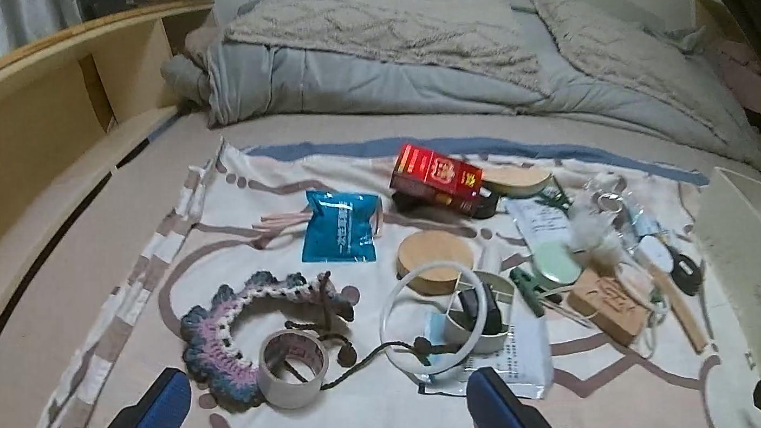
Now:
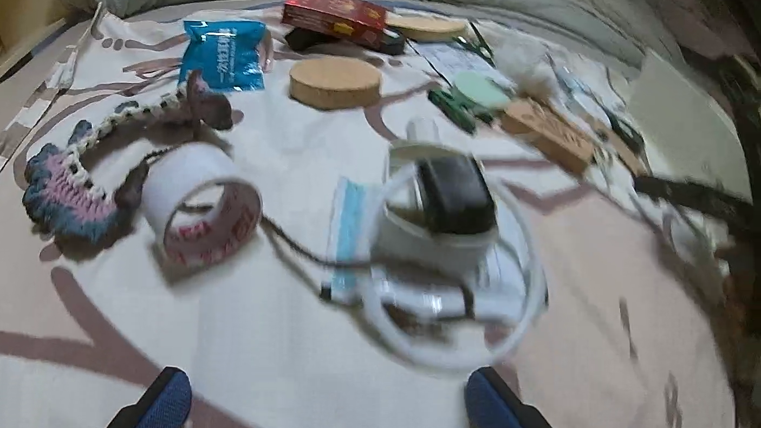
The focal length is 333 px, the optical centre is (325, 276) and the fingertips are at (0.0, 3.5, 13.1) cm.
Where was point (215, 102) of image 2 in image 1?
[343, 306]
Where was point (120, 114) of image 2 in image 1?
[260, 293]
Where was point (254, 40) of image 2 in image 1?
[368, 214]
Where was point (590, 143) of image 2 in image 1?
[643, 308]
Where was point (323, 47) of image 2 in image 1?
[426, 212]
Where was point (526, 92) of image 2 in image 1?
[594, 260]
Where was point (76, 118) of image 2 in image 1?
[215, 273]
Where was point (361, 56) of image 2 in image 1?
[458, 224]
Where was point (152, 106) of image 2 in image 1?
[287, 291]
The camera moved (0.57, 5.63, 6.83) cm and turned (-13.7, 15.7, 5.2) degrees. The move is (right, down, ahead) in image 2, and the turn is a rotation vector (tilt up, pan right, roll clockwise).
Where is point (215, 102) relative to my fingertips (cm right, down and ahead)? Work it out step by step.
Same point in image 1: (343, 306)
Lens distortion: too large to triangulate
Estimated depth ≈ 14.6 cm
Right of the camera ≈ -5.6 cm
Down from the camera ≈ -8.9 cm
Offset = (right, down, depth) - fingertips = (-5.6, -8.9, 14.6) - (0.0, 3.5, 13.1) = (-5.6, -12.4, 1.5) cm
If I closed now, would that point be between the fingertips? no
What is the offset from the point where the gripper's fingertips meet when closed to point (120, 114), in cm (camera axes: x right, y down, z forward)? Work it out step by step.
Same point in image 1: (260, 293)
Lens distortion: too large to triangulate
Estimated depth ≈ 14.8 cm
Right of the camera ≈ -11.8 cm
Down from the camera ≈ -9.3 cm
Offset = (right, down, depth) - fingertips = (-11.8, -9.3, 14.8) - (0.0, 3.5, 13.1) = (-11.8, -12.8, 1.7) cm
If I closed now, would that point be between the fingertips? no
